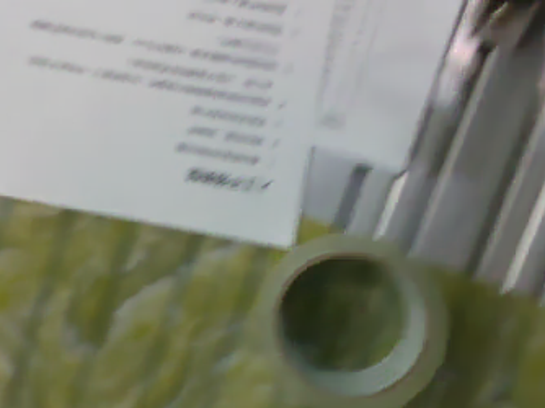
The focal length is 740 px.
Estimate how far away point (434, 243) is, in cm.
43.6
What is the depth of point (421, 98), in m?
0.428
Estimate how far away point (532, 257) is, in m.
0.431
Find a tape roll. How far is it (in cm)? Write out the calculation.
Position in the image: (366, 392)
Endpoints: (303, 244), (406, 404)
Apparent size = sqrt((406 - 303)^2 + (404 - 244)^2) = 190 px
True size ≈ 9.9 cm
Distance from the camera = focal length * true size / apparent size = 740 * 9.9 / 190 = 38.6 cm
